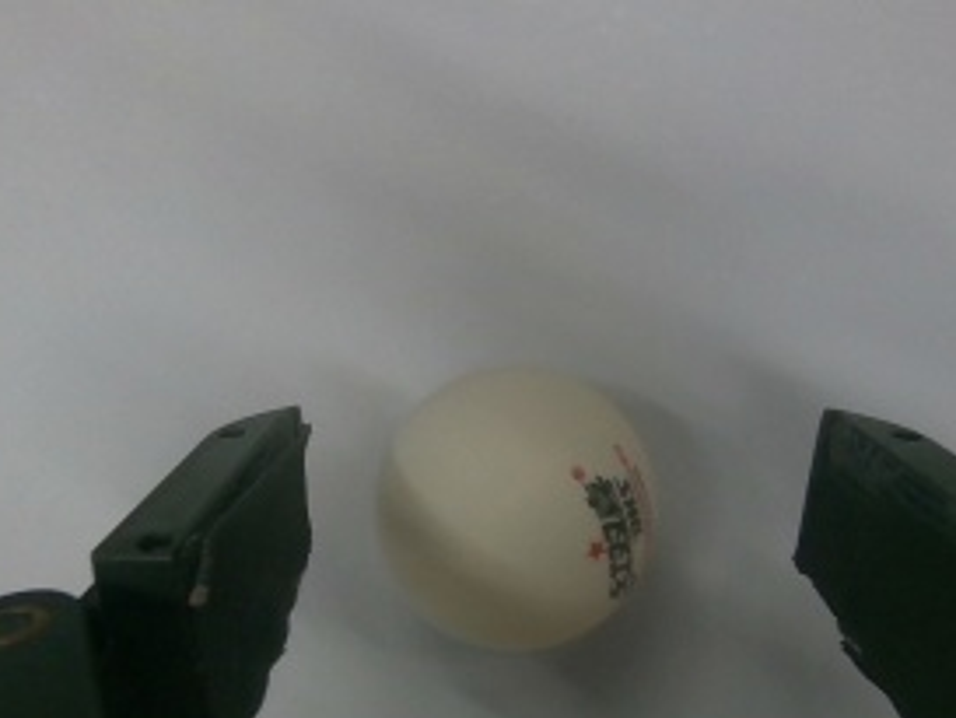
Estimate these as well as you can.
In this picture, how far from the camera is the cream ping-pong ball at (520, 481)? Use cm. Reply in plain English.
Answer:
The z-distance from the camera to the cream ping-pong ball at (520, 481) is 9.3 cm.
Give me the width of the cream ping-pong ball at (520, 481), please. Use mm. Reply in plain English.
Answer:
The cream ping-pong ball at (520, 481) measures 36 mm across.
